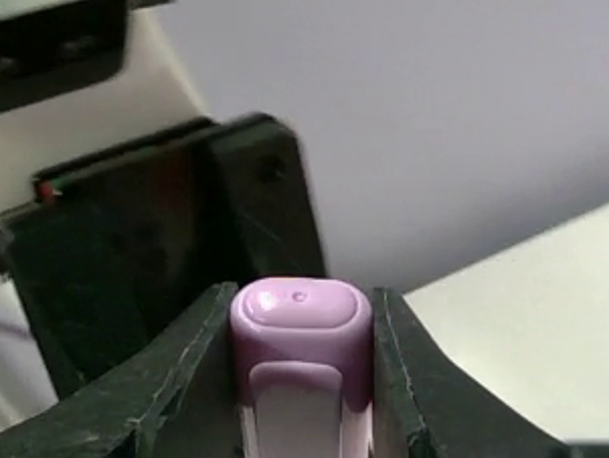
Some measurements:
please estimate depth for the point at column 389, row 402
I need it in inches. 3.8 inches, roughly.
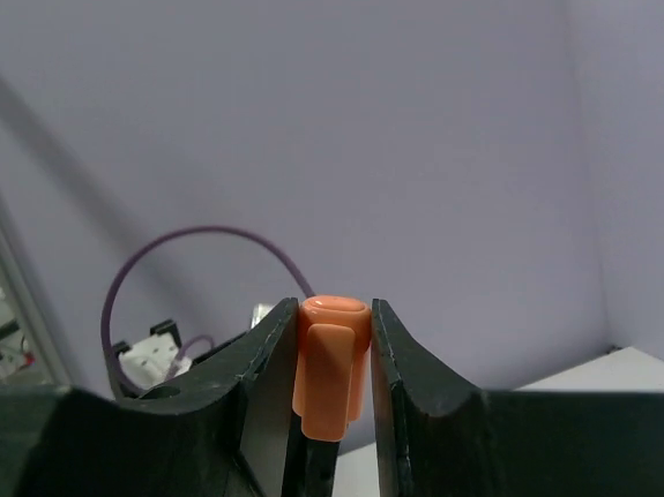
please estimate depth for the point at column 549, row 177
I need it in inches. 33.7 inches, roughly.
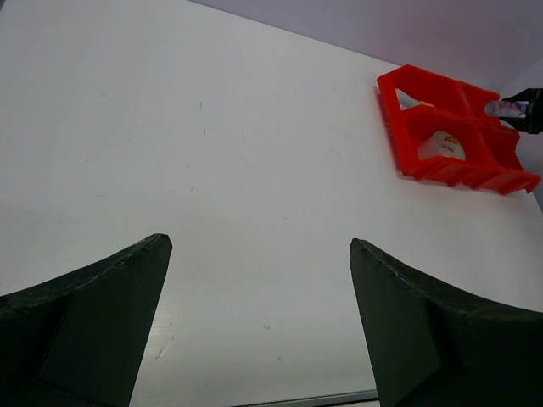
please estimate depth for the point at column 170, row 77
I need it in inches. 21.4 inches, roughly.
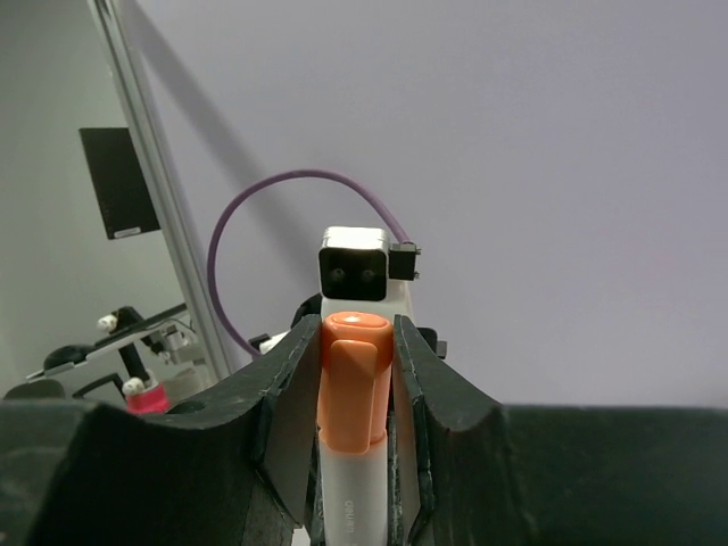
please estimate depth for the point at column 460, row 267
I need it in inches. 28.4 inches, roughly.
